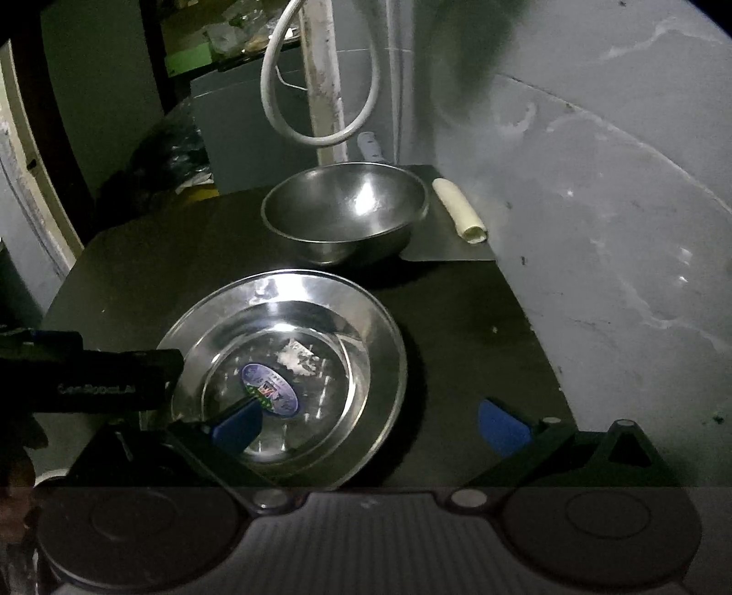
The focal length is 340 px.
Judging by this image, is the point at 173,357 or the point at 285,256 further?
the point at 285,256

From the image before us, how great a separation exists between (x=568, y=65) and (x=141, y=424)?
12.11 inches

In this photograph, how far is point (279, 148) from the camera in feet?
2.88

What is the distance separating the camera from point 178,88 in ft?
4.03

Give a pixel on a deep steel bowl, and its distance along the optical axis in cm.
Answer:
[346, 213], 26.4 cm

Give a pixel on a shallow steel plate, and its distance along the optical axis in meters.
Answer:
(293,362), 0.196 meters

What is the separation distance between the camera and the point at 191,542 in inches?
1.53

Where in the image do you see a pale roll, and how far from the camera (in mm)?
(460, 211), 266 mm

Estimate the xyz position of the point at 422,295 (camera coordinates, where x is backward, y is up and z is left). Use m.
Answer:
(-0.228, 0.014, -0.034)

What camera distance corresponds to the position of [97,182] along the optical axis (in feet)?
3.71

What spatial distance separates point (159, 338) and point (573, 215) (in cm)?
27.8

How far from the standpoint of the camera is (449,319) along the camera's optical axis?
0.21 m

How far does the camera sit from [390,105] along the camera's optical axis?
18.50 inches

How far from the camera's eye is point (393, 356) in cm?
17.8

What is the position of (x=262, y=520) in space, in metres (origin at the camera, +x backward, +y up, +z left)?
(-0.047, -0.034, 0.019)

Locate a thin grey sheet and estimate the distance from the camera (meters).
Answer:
[439, 250], 0.257 meters

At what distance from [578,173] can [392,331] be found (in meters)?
0.13

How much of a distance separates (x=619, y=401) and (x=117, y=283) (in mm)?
403

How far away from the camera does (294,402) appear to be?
180 mm

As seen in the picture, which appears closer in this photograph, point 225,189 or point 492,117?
point 492,117

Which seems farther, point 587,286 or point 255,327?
point 255,327
